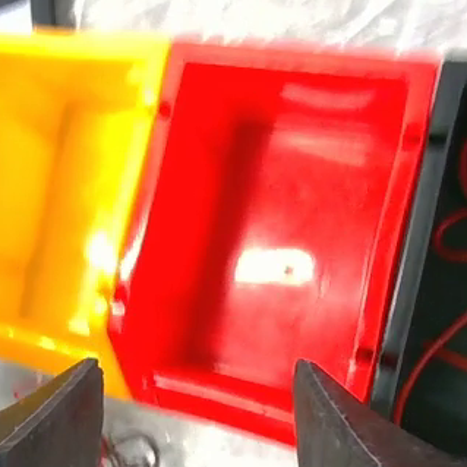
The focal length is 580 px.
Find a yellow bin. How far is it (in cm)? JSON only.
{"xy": [54, 107], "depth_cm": 36.7}
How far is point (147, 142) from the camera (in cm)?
26.9
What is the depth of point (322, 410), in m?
0.11
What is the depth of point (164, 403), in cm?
29.9
